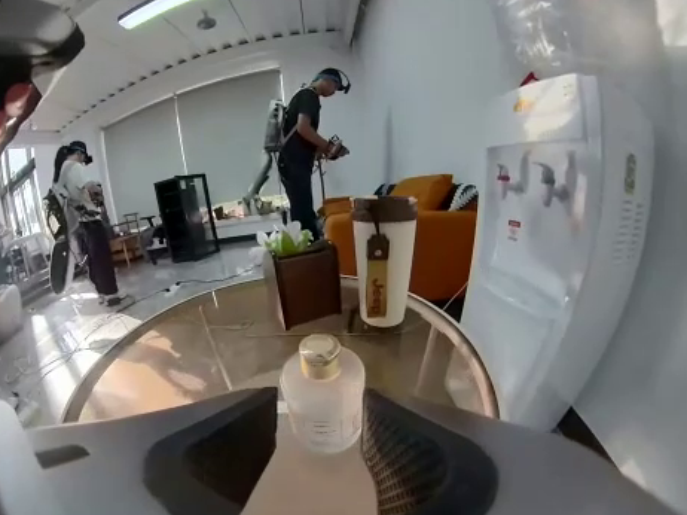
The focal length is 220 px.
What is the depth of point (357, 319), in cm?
36.8
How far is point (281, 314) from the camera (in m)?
0.338
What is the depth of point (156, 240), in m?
2.769
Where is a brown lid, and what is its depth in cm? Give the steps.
Pixel: (387, 209)
Edge pixels: (353, 209), (417, 209)
Span in the image = 417 - 353 = 64 px
Physical span ~ 7.5 cm
Depth = focal length * physical span / span in the image = 220 * 7.5 / 64 = 25.8 cm
